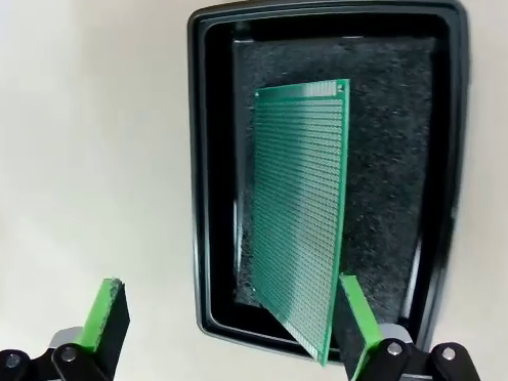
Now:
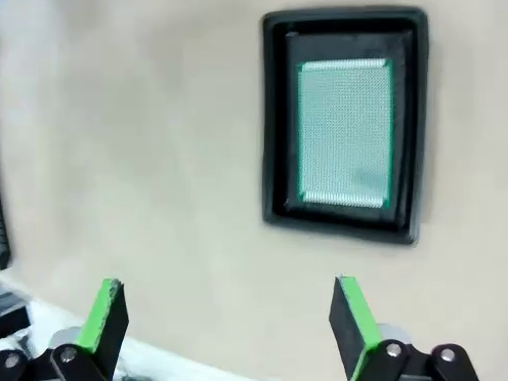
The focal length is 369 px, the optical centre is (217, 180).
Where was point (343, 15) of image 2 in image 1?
[329, 9]
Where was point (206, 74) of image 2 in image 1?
[122, 105]
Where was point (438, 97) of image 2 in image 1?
[479, 145]
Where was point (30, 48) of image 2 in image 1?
out of view
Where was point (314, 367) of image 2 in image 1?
out of view
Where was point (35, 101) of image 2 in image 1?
out of view
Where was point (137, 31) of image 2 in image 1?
[39, 45]
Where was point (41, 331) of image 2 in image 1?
out of view
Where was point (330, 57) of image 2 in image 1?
[305, 79]
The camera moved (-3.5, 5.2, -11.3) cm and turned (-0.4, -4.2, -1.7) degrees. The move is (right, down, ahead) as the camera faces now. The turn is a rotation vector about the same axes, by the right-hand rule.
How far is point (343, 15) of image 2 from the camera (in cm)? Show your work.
Match in image 1: (329, 9)
Lens distortion: too large to triangulate
Depth by eye ≈ 26.0 cm
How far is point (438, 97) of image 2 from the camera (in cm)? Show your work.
Match in image 1: (479, 145)
Lens distortion: too large to triangulate
Depth by eye ≈ 25.5 cm
